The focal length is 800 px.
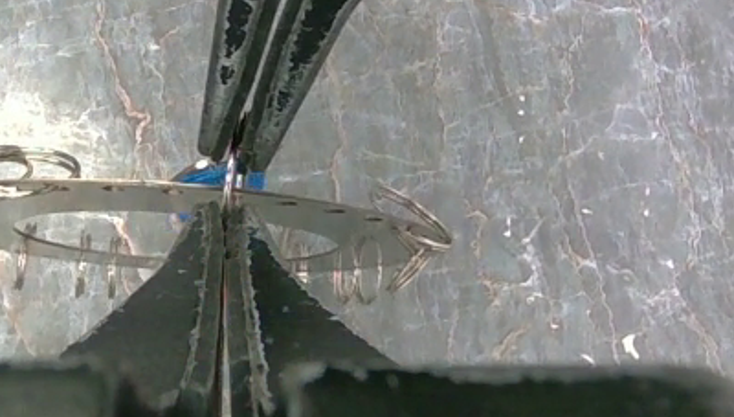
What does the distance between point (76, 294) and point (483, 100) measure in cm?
21.2

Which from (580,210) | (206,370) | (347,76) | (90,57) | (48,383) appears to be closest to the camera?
(48,383)

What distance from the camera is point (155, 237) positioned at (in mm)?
333

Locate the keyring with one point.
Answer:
(323, 215)

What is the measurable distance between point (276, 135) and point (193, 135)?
0.748 ft

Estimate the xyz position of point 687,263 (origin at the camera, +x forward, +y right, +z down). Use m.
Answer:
(0.416, 0.151, 0.025)

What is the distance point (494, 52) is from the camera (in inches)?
15.91

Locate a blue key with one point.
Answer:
(200, 175)

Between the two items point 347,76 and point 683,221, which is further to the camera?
point 683,221

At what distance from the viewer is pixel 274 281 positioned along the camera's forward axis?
0.105 m

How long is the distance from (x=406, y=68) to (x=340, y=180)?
67 mm

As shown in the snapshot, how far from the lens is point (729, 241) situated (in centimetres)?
42.6

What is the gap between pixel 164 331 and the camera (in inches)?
3.40

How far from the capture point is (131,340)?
0.082 meters

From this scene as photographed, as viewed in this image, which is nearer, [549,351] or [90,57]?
[90,57]

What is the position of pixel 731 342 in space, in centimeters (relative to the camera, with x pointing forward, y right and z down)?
(41.5, 16.9, 6.1)

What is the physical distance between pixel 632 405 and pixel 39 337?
12.37 inches

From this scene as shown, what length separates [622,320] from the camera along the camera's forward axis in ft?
1.308

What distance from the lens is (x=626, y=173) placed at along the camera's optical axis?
0.415 m
